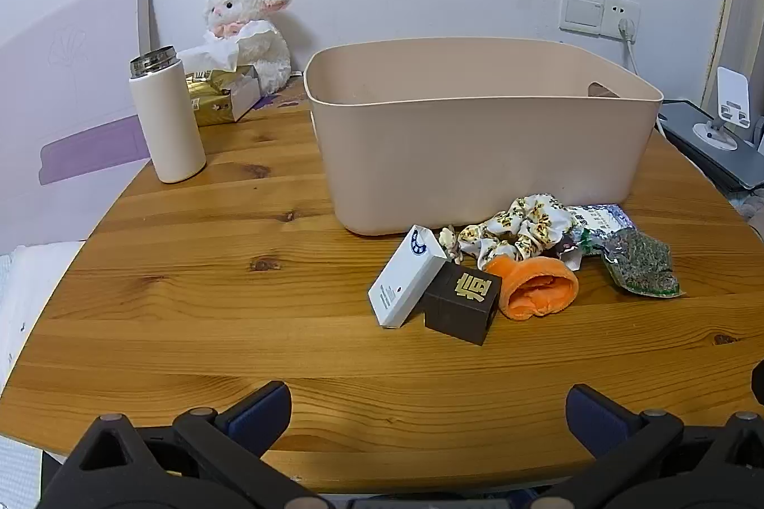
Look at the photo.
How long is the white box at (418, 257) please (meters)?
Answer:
0.062 m
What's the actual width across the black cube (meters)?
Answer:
0.042 m
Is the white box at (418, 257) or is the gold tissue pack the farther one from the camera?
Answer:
the gold tissue pack
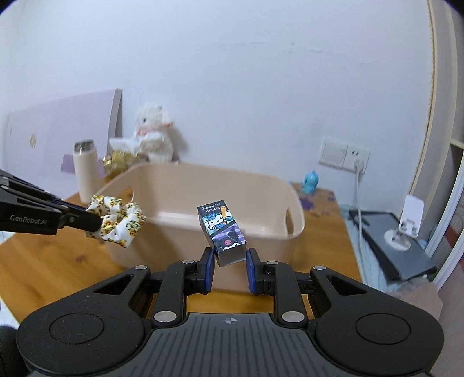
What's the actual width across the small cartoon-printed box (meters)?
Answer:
0.023 m
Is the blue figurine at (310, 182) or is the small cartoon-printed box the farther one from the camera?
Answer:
the blue figurine
